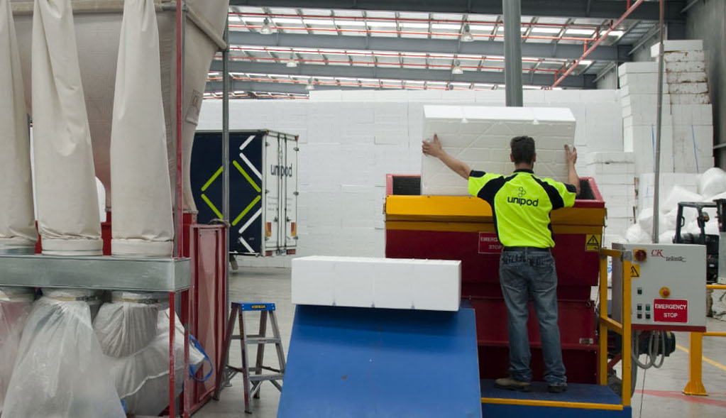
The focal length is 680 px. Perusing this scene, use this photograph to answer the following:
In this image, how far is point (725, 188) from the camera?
14328 mm

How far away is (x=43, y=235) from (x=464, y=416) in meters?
2.51

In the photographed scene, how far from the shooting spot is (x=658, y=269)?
4836 mm

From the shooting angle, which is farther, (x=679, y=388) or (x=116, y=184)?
(x=679, y=388)

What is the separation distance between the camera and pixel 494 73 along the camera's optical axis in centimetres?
2327

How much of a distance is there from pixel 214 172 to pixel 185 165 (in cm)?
860

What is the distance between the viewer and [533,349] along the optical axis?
5098 millimetres

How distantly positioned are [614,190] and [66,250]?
1413cm

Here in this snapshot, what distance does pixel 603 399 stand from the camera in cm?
436

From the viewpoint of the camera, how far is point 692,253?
4793 millimetres

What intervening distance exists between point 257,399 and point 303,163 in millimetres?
11663

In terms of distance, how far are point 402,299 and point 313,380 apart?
679 millimetres

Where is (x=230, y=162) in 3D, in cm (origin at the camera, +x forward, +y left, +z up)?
(1445, 283, 100)

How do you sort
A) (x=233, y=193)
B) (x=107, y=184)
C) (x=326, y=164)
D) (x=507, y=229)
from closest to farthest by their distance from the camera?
(x=507, y=229) → (x=107, y=184) → (x=233, y=193) → (x=326, y=164)

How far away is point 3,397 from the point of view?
388cm

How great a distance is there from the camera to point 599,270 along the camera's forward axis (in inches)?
193

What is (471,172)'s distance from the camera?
456cm

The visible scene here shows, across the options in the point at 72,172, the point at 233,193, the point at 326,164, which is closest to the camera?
the point at 72,172

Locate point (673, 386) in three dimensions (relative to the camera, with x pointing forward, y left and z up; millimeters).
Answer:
(7113, -3261, -1861)

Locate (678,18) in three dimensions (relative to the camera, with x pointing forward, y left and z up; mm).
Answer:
(17797, -8290, 4993)

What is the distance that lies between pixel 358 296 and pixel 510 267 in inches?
48.2

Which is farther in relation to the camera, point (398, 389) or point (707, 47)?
point (707, 47)

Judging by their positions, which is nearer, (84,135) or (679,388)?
(84,135)
